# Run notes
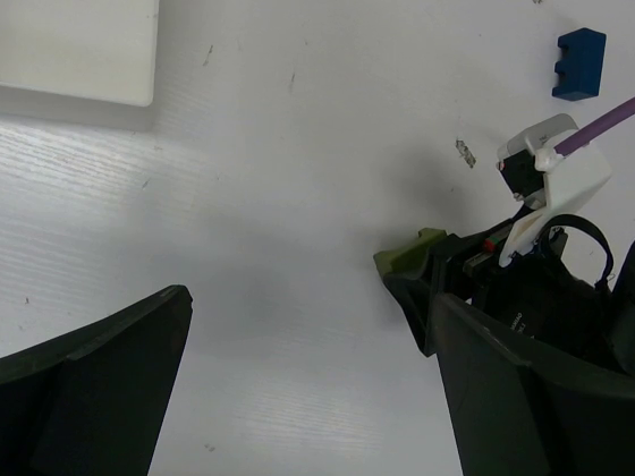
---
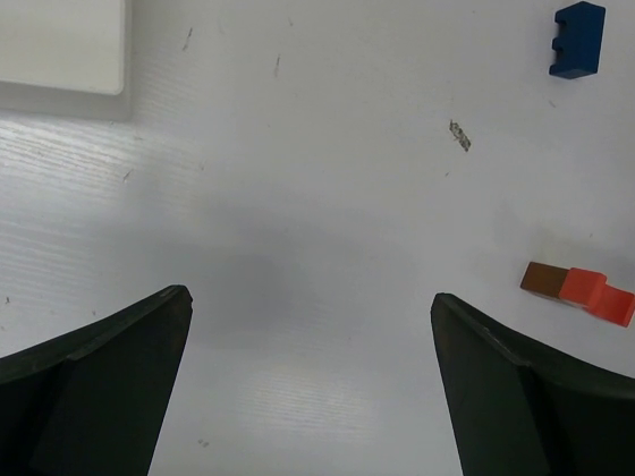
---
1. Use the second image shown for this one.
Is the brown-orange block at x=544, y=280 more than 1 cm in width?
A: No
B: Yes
B: Yes
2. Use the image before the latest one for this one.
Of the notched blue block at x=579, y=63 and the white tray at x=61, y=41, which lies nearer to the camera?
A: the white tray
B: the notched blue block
A: the white tray
